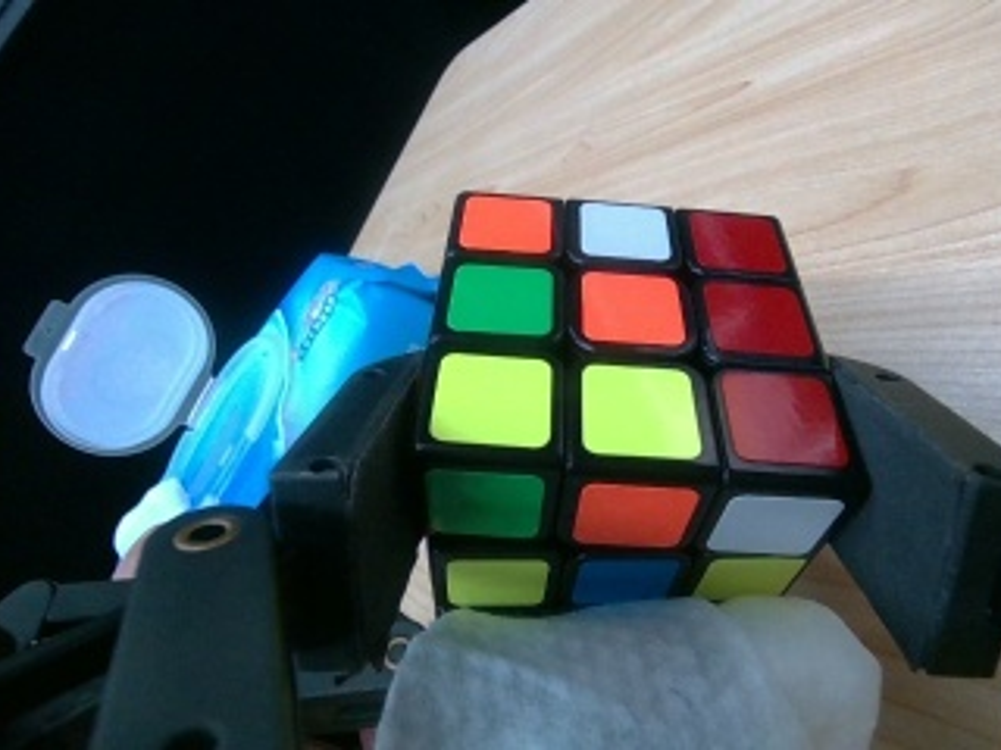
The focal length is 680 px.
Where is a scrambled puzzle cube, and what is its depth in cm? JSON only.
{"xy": [617, 407], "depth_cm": 8.5}
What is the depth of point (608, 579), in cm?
9.2
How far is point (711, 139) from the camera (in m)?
0.249
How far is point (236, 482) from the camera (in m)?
0.265
